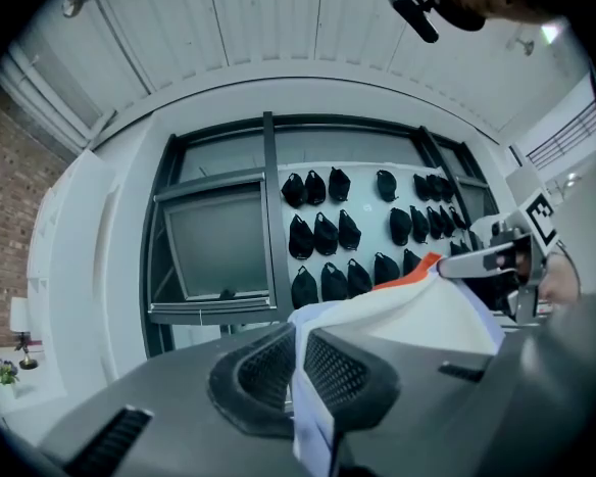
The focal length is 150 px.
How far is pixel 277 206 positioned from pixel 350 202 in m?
0.51

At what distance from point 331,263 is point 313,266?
0.11m

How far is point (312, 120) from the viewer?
119.9 centimetres

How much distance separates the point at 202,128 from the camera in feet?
3.62

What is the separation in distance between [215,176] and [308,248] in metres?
0.78

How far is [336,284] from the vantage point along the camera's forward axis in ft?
2.53

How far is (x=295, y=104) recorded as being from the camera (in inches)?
42.46

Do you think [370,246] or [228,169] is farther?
[228,169]

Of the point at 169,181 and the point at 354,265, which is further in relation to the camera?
the point at 169,181

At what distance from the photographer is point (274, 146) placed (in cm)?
98.8

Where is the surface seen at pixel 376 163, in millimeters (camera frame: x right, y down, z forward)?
(637, -617, 1117)

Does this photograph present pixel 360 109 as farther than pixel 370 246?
Yes

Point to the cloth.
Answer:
(428, 311)

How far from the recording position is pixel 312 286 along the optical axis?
2.541 feet

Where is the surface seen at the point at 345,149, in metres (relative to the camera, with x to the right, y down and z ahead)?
(0.424, -0.802, 1.246)

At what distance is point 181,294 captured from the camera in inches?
39.03

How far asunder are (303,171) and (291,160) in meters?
0.21

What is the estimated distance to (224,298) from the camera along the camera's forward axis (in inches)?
38.73
